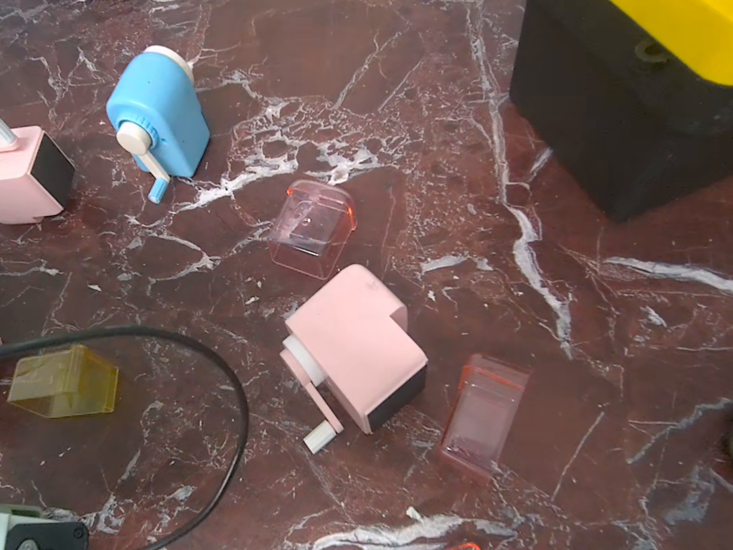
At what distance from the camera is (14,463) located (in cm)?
30.5

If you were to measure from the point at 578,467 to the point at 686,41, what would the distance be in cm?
21.0

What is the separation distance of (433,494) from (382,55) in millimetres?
370

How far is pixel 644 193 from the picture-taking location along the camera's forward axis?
1.111 ft

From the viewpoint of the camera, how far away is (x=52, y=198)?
0.381 metres

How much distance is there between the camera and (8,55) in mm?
535

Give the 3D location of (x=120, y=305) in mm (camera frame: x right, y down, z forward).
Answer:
(-206, 23, 364)

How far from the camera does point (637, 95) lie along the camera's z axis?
28.5 centimetres

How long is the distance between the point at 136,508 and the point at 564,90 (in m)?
0.394

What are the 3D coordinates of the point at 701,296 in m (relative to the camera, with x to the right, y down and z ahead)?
(0.208, 0.015, 0.346)

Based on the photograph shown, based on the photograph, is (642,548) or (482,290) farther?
(482,290)

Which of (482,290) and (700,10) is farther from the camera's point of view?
(482,290)

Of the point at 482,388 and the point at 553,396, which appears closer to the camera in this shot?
the point at 482,388

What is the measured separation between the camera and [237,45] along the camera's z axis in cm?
50.3

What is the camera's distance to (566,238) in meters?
0.371

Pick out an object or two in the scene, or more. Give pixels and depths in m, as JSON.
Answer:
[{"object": "table", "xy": [642, 330], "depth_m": 0.337}]

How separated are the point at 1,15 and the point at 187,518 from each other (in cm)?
67.0

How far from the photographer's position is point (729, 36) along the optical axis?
23.7 centimetres
